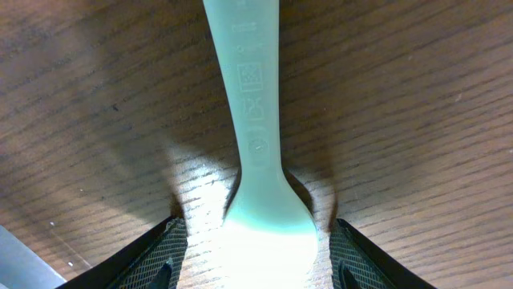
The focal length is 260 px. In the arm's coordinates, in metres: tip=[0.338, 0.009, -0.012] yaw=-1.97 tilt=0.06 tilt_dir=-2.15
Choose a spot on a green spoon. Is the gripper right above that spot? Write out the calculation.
Green spoon: pixel (269, 229)
Where the gripper would land: (253, 239)
Error right in the image ≈ 0.006 m
Error up in the image ≈ 0.007 m
Image right, in the arm's axes = (cos(yaw), sin(yaw)) = (cos(-1.97), sin(-1.97)) = (-0.389, -0.921)
Image up, in the arm's axes = (-sin(yaw), cos(yaw)) = (0.921, -0.389)
Move = error right × image right + error up × image up = 0.006 × (-0.389, -0.921) + 0.007 × (0.921, -0.389) = (0.004, -0.008) m
New position = tip + move = (0.338, 0.009) + (0.004, -0.008) = (0.342, 0.001) m
Distance to move = √(0.004² + (-0.008)²) = 0.009 m
Lined up (within 0.02 m)? 0.009 < 0.02, so yes
